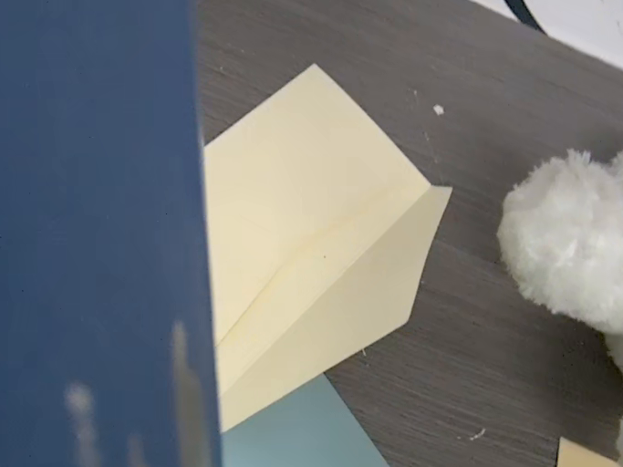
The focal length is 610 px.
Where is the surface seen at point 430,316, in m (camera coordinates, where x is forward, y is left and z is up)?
(0.376, -0.069, -0.049)

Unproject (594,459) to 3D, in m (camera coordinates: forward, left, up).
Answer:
(0.367, -0.164, -0.126)

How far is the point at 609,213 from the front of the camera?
1.048 ft

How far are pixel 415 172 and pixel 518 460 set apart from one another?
17.7 cm

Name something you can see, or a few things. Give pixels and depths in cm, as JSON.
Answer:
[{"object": "envelope", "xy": [308, 243], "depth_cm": 36.7}]

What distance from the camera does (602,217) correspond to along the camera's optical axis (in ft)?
1.045

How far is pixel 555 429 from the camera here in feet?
1.211

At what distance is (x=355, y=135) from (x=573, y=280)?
16.1 centimetres

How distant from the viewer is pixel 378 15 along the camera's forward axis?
1.560ft

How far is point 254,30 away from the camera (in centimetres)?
43.3

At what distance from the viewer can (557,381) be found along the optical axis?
38.4 centimetres

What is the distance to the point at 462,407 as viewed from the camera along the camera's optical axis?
35.7 centimetres

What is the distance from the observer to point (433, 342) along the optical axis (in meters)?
0.369

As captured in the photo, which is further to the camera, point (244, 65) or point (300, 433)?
point (244, 65)

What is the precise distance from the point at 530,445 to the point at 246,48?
292mm

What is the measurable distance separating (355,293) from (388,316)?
0.030m
